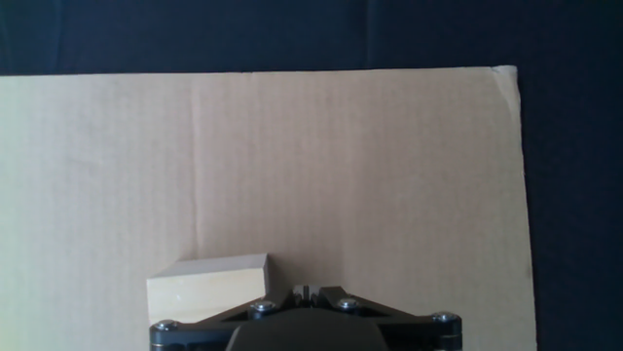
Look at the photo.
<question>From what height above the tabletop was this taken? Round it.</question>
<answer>The camera is at 30 cm.</answer>
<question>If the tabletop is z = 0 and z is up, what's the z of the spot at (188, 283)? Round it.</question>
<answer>It's 7 cm up.</answer>
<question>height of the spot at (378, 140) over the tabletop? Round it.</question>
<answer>Its height is 0 cm.</answer>
